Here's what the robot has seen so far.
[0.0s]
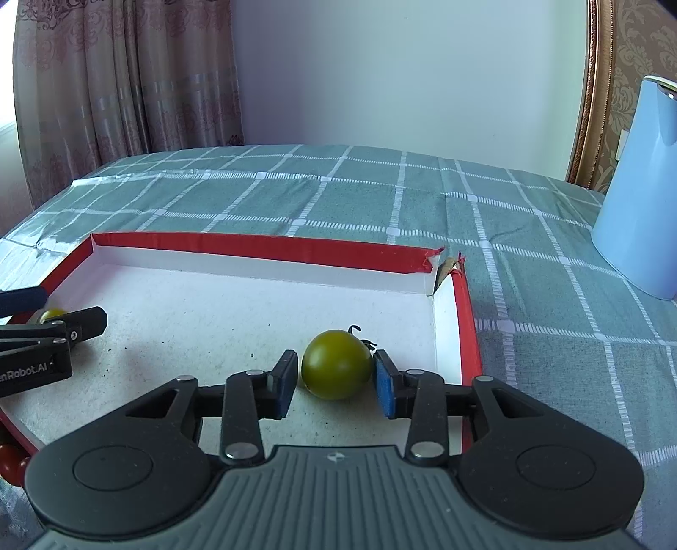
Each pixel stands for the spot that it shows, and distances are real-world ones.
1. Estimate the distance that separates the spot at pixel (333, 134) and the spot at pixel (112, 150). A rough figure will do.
0.76 m
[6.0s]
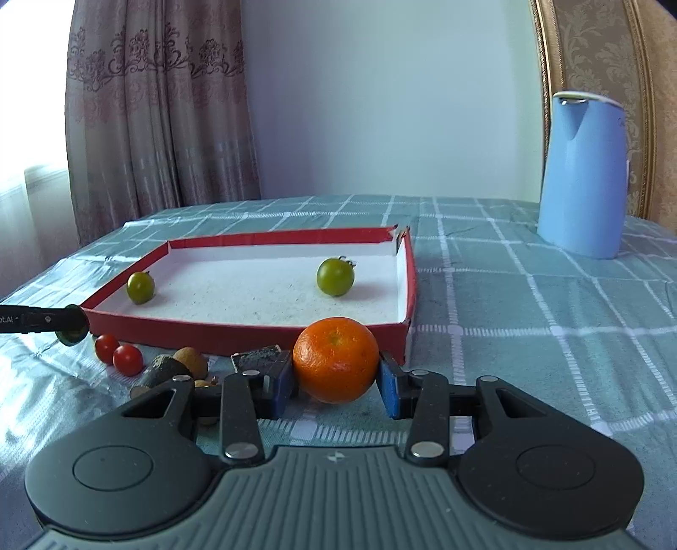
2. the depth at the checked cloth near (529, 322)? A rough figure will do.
0.23 m
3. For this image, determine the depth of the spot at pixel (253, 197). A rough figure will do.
1.47 m
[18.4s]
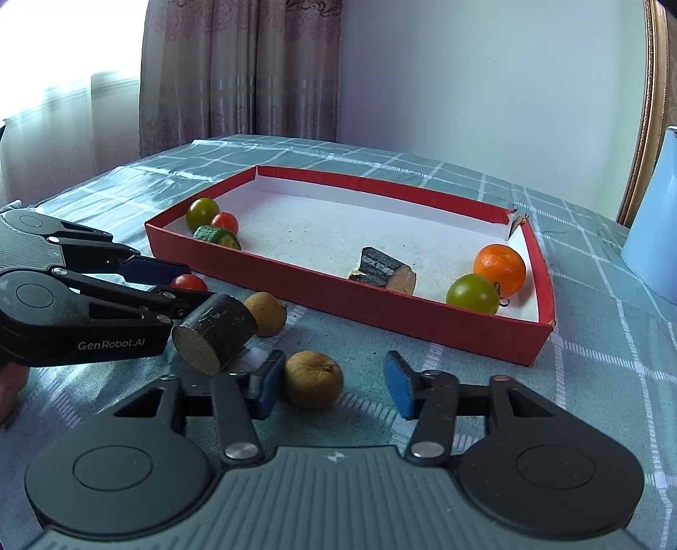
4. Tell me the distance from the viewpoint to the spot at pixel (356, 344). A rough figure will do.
0.19 m
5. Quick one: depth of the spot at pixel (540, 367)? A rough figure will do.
0.17 m
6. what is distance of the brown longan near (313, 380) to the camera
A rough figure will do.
0.13 m
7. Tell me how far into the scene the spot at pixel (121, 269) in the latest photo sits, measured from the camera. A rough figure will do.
0.17 m
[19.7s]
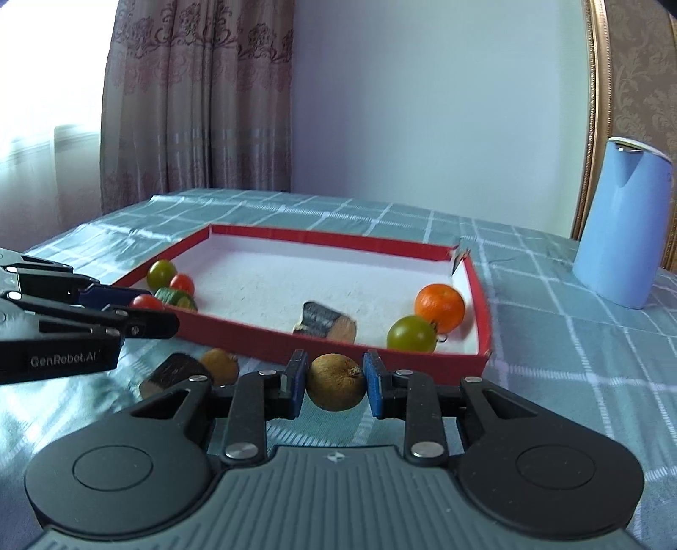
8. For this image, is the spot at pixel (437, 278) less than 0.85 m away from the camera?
yep
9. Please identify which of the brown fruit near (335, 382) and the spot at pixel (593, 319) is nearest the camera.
the brown fruit near (335, 382)
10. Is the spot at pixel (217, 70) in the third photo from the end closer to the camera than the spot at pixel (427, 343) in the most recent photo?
nope
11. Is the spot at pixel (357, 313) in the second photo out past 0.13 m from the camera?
yep
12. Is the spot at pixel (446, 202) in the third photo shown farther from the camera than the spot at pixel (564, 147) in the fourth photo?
nope
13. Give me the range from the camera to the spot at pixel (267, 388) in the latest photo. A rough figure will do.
0.09 m
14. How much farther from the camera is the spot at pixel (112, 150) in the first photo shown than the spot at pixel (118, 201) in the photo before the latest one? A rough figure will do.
0.35 m
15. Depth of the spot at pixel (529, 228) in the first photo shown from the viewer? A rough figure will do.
0.31 m
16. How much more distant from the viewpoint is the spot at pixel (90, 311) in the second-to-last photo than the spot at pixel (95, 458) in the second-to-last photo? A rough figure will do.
0.06 m
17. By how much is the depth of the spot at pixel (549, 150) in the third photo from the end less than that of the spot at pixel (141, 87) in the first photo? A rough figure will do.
0.37 m
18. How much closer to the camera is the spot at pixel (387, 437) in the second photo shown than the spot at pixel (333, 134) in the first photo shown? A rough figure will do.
0.90 m
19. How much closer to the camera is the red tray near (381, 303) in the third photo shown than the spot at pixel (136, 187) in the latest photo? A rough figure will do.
0.74 m
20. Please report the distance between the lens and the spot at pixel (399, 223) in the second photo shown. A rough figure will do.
0.49 m
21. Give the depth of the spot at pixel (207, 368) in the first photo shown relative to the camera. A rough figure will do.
0.18 m
